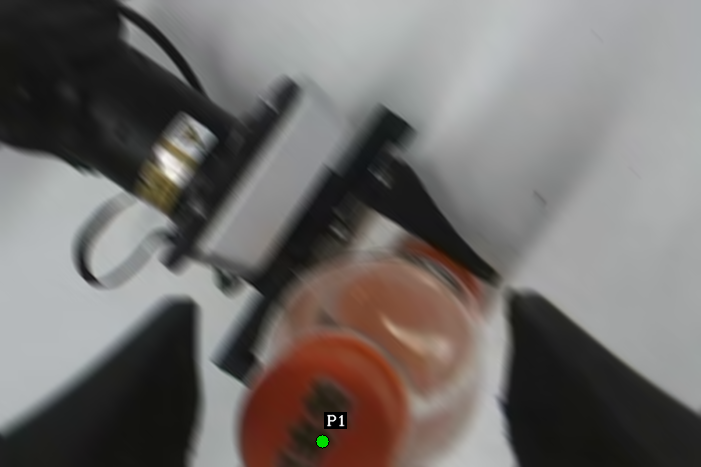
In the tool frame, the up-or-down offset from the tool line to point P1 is 7 mm down.
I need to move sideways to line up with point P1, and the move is 5 mm to the left.
